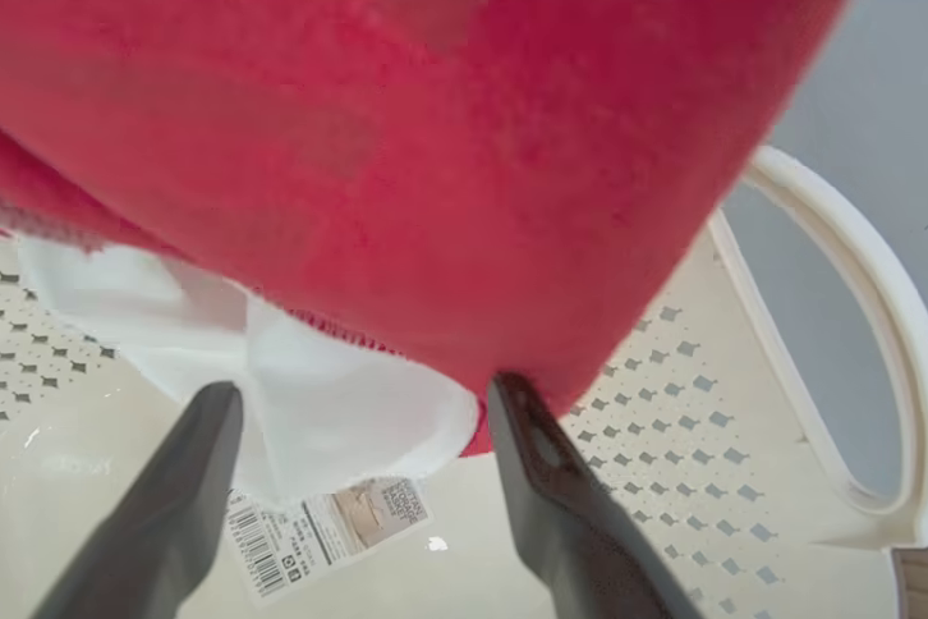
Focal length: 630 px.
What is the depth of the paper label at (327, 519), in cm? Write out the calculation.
True size ~ 7.0 cm
Opposite edges: (241, 552), (415, 486)
Apparent size = sqrt((415 - 241)**2 + (552 - 486)**2) = 186 px
Distance from the camera = focal length * true size / apparent size = 630 * 7.0 / 186 = 23.7 cm
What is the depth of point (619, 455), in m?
0.217
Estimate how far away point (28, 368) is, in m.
0.199
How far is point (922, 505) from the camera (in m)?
0.130
